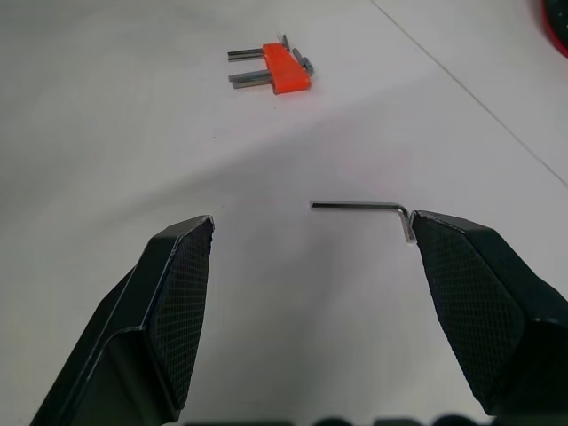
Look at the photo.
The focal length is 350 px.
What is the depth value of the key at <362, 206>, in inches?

9

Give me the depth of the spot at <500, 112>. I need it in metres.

0.30

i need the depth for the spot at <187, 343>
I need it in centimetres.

7

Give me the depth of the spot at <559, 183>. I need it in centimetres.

27

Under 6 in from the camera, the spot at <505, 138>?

no

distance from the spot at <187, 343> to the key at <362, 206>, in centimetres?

16

